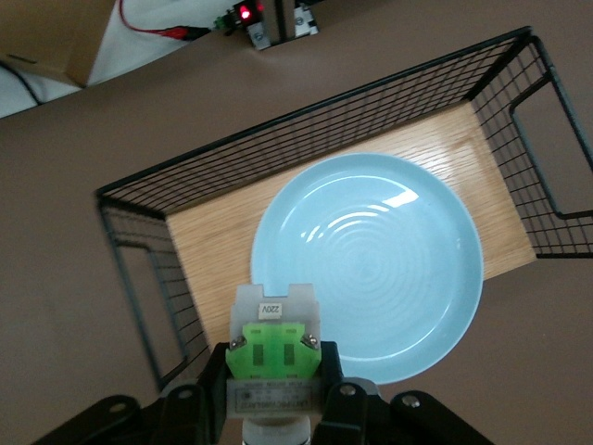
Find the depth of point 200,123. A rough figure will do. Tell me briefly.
Point 200,123 lies at roughly 49 cm from the camera.

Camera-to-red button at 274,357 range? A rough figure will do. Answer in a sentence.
The red button at 274,357 is at a depth of 14 cm.

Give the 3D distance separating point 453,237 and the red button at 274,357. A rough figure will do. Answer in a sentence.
The distance from point 453,237 to the red button at 274,357 is 21 cm.

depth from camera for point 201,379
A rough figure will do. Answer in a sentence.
Relative to the camera, point 201,379 sits at a depth of 13 cm.

